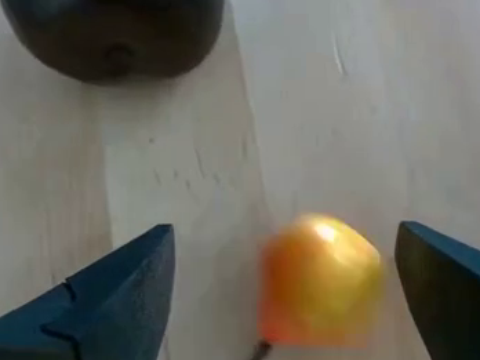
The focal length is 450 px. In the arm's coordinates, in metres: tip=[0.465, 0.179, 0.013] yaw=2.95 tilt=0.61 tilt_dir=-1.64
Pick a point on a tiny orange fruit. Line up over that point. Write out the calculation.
Tiny orange fruit: at (322, 279)
Spot straight below the gripper: (297, 249)
Gap right in the picture ≈ 0.005 m
Gap up in the picture ≈ -0.007 m
Picture right, in the arm's axes = (cos(yaw), sin(yaw)) = (cos(2.95), sin(2.95)) = (-0.982, 0.190)
Picture up, in the arm's axes = (-sin(yaw), cos(yaw)) = (-0.190, -0.982)
Move = gap right × picture right + gap up × picture up = 0.005 × (-0.982, 0.190) + (-0.007) × (-0.190, -0.982) = (-0.004, 0.008) m
Goal = tip + move = (0.465, 0.179) + (-0.004, 0.008) = (0.461, 0.187) m
Distance to move = √((-0.004)² + 0.008²) = 0.009 m
Lined up already (within 0.02 m)? 0.009 < 0.02, so yes
